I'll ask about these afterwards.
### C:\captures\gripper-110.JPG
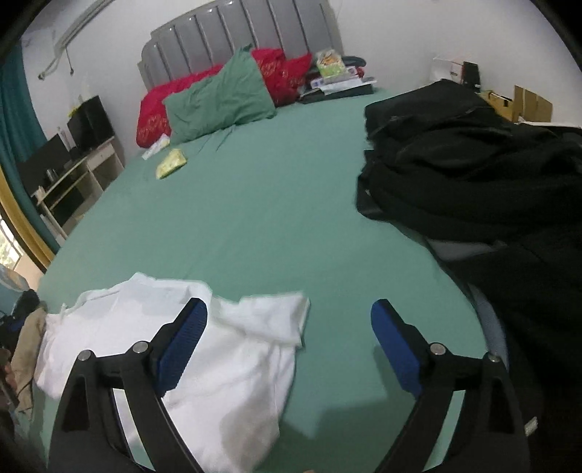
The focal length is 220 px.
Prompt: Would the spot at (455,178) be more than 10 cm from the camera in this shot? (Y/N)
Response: Y

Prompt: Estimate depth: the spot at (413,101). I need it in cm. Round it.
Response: 31

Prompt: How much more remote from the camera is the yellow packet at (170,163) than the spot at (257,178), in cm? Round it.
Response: 19

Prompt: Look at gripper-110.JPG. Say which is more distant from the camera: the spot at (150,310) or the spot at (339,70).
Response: spot at (339,70)

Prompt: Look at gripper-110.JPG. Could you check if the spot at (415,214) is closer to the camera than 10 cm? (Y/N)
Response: N

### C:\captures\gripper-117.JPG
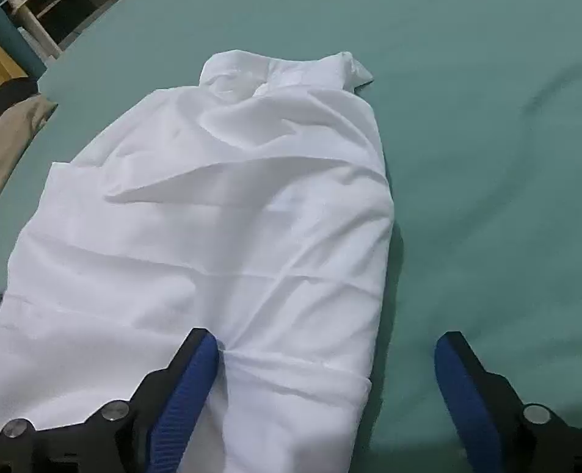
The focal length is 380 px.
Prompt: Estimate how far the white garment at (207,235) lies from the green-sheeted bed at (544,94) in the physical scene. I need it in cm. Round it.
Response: 17

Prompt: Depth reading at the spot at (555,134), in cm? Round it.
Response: 13

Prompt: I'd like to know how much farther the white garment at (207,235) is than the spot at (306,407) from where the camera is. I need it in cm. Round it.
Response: 3

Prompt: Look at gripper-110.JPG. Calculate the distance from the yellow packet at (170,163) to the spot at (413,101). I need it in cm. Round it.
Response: 70

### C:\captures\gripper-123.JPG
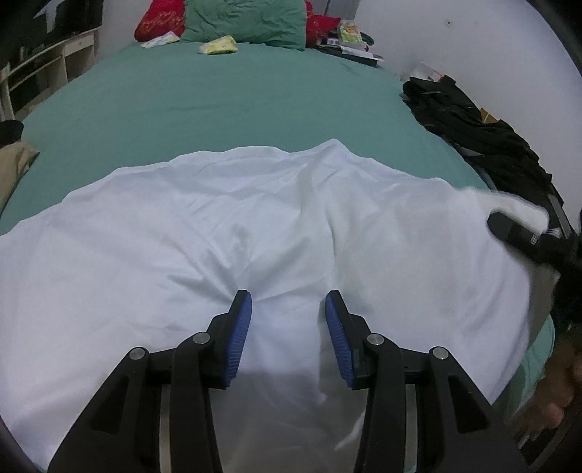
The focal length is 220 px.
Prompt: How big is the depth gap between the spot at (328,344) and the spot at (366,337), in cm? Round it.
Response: 3

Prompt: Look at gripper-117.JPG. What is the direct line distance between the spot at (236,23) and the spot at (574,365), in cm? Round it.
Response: 37

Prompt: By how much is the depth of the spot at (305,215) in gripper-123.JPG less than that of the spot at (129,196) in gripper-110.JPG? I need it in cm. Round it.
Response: 49

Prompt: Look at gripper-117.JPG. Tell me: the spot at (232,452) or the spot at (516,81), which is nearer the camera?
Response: spot at (232,452)

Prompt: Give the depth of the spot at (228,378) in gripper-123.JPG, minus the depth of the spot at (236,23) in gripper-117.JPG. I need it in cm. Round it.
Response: -26

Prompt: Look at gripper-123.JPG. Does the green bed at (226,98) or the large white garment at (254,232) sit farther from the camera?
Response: green bed

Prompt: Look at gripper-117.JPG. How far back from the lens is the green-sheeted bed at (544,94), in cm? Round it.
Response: 14

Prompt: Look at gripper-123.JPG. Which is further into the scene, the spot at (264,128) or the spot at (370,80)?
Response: spot at (370,80)

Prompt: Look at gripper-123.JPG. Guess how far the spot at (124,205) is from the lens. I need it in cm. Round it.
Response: 14

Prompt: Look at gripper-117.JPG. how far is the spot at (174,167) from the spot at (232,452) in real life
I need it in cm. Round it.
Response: 11

